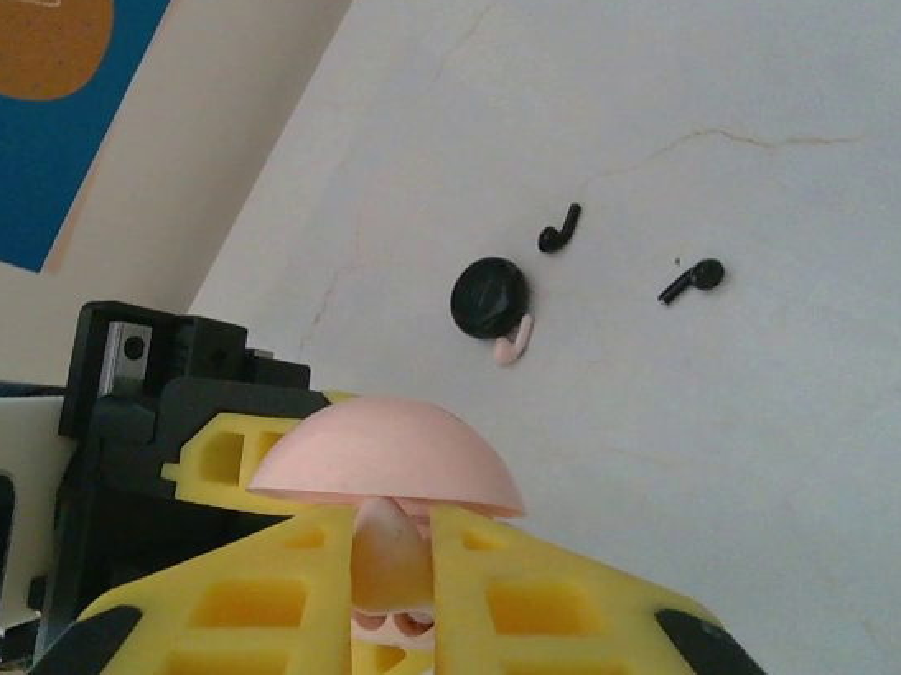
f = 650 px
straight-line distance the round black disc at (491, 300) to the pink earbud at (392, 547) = 29 centimeters.
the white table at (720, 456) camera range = 28 centimeters.
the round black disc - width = 5 centimeters.
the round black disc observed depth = 37 centimeters.
